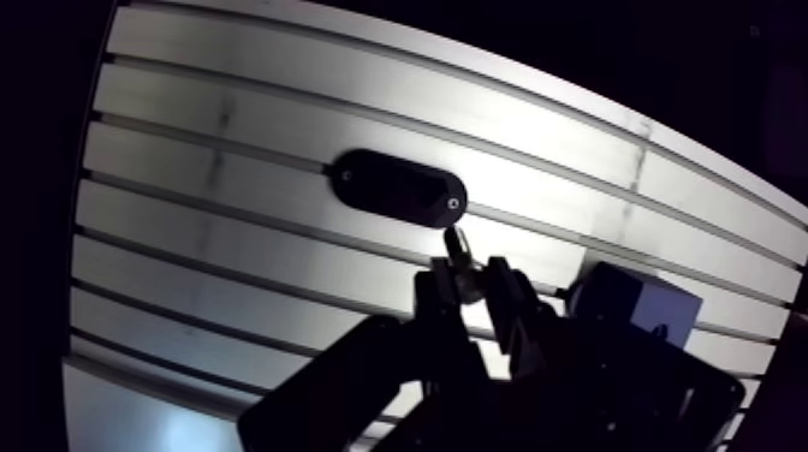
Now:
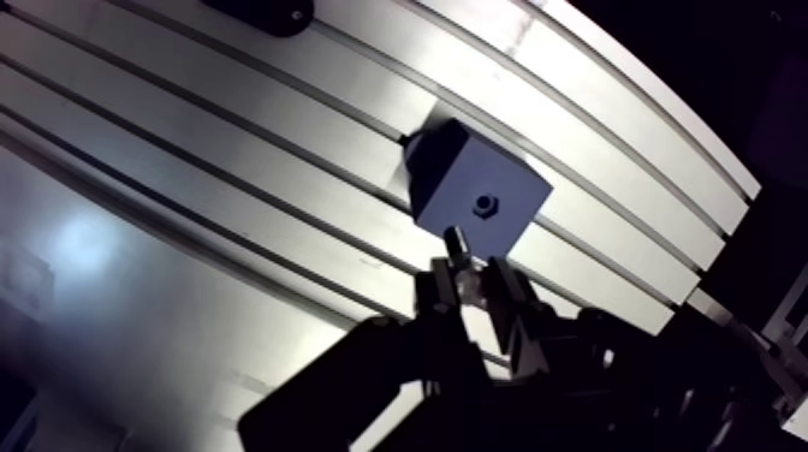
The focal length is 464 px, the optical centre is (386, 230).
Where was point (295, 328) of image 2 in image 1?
out of view
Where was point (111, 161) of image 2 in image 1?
[263, 383]
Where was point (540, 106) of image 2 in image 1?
[660, 225]
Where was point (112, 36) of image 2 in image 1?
[236, 254]
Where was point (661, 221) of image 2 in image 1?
[756, 279]
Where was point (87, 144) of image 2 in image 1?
[229, 370]
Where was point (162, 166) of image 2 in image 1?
hidden
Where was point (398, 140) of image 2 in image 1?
[555, 294]
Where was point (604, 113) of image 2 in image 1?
[705, 212]
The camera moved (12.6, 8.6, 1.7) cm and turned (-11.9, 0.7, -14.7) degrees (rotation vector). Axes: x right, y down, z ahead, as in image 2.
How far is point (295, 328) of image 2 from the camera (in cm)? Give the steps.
Same point in image 1: out of view, so can't triangulate
Depth by eye ≈ 43.1 cm
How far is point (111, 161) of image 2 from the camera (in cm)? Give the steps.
Same point in image 1: (263, 383)
Lens distortion: too large to triangulate
Depth by eye ≈ 37.2 cm
